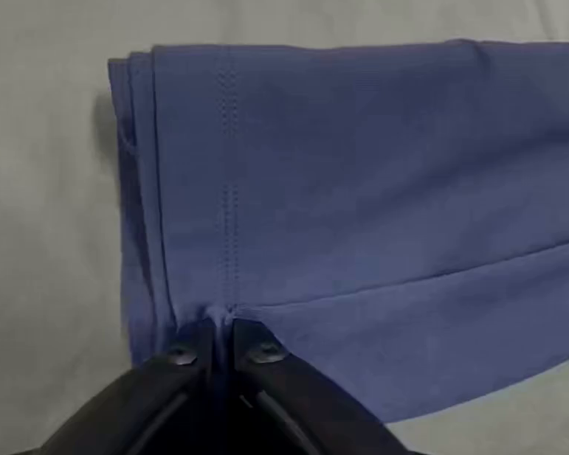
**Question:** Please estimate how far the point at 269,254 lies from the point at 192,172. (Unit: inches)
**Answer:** About 1.3 inches

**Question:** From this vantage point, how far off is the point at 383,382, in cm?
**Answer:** About 14.3 centimetres

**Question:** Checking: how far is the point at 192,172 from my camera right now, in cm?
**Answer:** About 11.9 centimetres

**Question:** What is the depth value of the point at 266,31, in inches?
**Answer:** About 5.4 inches

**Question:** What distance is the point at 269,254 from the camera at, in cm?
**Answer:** About 12.1 centimetres

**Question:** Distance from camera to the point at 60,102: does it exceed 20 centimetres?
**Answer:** No

